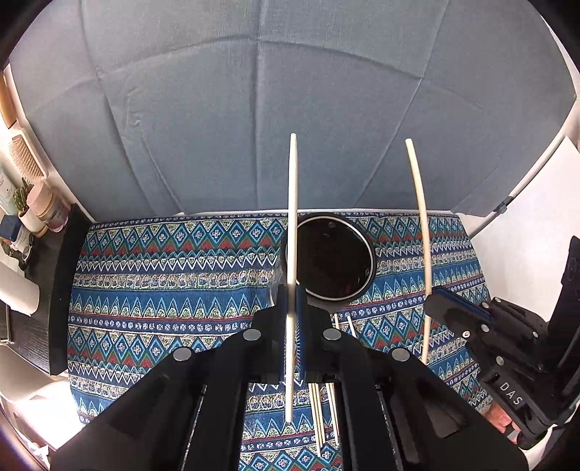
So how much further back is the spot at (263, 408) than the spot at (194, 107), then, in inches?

1.9

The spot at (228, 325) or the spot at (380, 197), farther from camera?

spot at (380, 197)

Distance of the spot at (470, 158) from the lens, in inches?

13.1

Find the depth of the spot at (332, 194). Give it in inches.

16.2

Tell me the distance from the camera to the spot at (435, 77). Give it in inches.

7.6

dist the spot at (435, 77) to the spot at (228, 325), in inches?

18.9

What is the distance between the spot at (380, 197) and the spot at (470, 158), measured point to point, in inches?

9.1

